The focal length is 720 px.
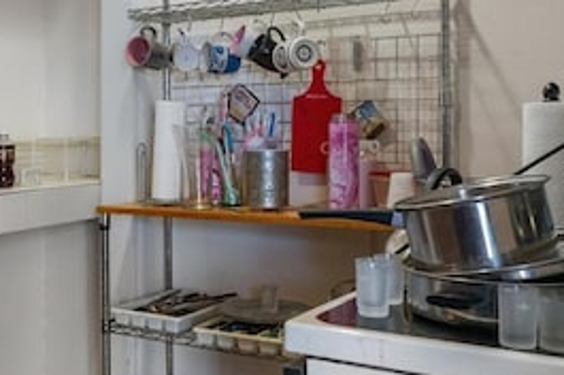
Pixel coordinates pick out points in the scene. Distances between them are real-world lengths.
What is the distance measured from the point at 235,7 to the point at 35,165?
91 centimetres

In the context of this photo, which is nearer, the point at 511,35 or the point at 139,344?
the point at 511,35

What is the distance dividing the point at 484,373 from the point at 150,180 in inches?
59.4

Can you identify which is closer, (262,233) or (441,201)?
(441,201)

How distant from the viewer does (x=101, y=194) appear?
7.50ft

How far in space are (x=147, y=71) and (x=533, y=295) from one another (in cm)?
158

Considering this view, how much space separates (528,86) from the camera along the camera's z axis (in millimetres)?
1901

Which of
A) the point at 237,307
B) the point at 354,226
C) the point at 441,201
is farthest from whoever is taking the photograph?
the point at 237,307

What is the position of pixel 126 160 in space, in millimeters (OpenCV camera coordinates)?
(-493, -84, 2244)

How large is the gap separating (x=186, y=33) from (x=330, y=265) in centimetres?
86

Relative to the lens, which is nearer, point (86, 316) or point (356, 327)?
point (356, 327)

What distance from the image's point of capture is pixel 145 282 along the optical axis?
7.57 ft

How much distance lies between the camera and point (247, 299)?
222 centimetres

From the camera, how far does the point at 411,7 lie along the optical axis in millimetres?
2010

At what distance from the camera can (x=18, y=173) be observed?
7.56 feet

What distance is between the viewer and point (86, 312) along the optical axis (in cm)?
255

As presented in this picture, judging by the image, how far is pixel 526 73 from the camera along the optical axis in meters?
1.90

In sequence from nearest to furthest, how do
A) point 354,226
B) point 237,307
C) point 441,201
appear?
point 441,201 < point 354,226 < point 237,307

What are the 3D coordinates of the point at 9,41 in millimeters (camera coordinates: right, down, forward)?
(-980, -523, 2459)

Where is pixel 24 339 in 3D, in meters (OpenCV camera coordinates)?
(-0.93, 0.55, 2.57)

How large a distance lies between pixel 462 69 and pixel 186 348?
119 cm

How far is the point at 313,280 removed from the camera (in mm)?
2162

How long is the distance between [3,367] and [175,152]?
41.1 inches
